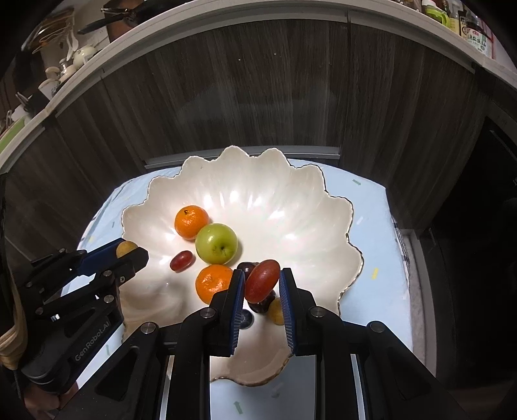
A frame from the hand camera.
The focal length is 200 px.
For my lab report, what is the width of the red oval fruit located at (262, 279), in mm? A rough figure will do.
It measures about 17 mm.

Give me the direct distance from the red oval fruit located at (262, 279) to the white scalloped bowl located at (280, 212). Give it in mm. A rough figure will do.
About 155 mm, straight-line.

depth from camera for the white scalloped bowl
Give it in mm. A rough figure will do.
It's about 263 mm away.

What's the z-distance of the red oval fruit located at (262, 279) from the camera, in mm? A rough figure will do.
It's about 118 mm away.

